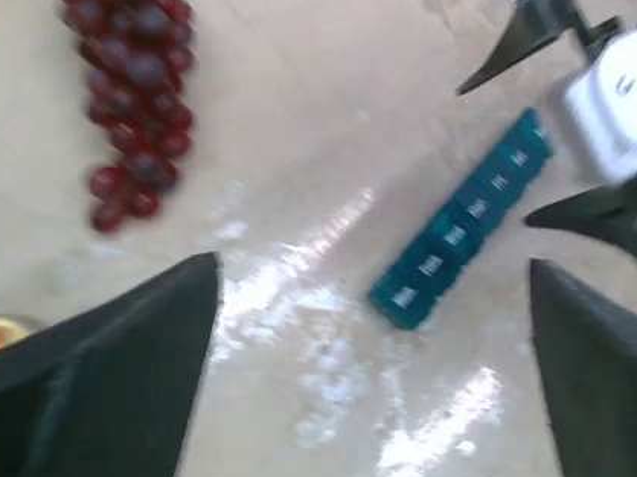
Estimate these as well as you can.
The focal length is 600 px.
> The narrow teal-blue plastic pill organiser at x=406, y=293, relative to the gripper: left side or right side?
right
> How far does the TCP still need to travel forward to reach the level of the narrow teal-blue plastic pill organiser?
114 mm
